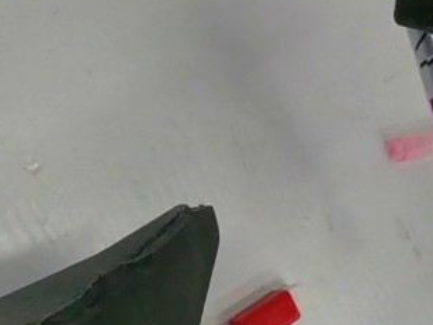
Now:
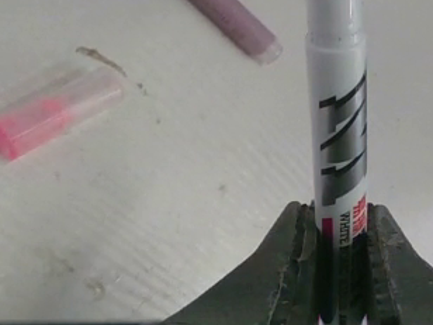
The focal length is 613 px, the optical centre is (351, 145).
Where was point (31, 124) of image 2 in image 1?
[413, 146]
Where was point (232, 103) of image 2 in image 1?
out of view
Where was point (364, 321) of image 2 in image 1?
moved
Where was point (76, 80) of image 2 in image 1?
out of view
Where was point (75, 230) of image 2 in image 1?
[415, 216]
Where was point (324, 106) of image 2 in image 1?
moved
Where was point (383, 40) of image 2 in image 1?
out of view
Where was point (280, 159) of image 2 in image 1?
out of view
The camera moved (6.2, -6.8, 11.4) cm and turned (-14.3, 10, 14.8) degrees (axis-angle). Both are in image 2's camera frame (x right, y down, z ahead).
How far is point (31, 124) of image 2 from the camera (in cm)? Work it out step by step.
Same point in image 1: (413, 146)
Lens distortion: small
Corrected for the turn = (413, 146) rotated by (14.3, -10, -14.8) degrees = (285, -11)
Disparity in x = 285 - 31 = 254 px
Pixels from centre = 285 - 351 = -66 px
Depth = (focal length × move right - pixels from centre × move ahead) / disparity = (613 × 6.2 - (-66) × 11.4) / 254 = (3800.6 - (-752.4)) / 254 = 4553 / 254 = 17.9 cm
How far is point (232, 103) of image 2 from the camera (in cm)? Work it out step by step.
Same point in image 1: out of view, so can't triangulate
Depth ≈ 23.2 cm
